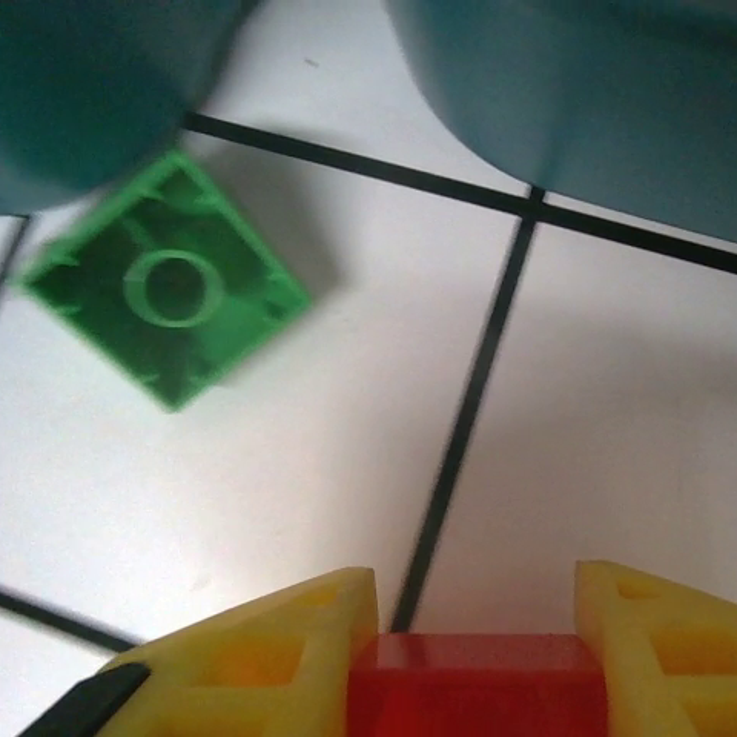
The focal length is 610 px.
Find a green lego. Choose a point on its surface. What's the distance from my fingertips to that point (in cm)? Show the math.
Where the fingertips would meet: at (472, 598), depth ≈ 9.3 cm
Green lego: at (163, 277), depth ≈ 10.1 cm
Forward = object depth - fingertip depth = 10.1 - 9.3 = 0.8 cm
Right of the fingertips ≈ -5.2 cm
Down from the fingertips ≈ -5.1 cm
Straight-line distance = √(forward² + right² + down²) = √(0.8² + (-5.2)² + (-5.1)²) = 7.3 cm
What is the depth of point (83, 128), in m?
0.102
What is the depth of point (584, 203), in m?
0.116
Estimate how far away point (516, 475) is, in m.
0.108
